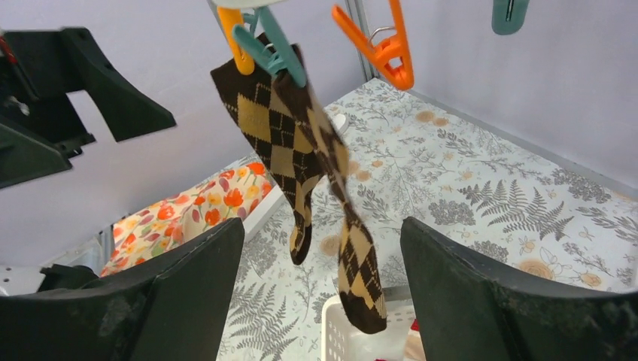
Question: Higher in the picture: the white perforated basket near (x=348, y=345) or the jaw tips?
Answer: the jaw tips

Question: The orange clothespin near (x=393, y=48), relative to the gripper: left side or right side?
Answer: right

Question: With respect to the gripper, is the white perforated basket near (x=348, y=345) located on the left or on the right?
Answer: right

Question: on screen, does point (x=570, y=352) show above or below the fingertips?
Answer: below

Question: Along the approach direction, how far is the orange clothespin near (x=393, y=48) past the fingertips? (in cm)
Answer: about 7.7 cm

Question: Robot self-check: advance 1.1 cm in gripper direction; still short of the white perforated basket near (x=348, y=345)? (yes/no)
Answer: yes

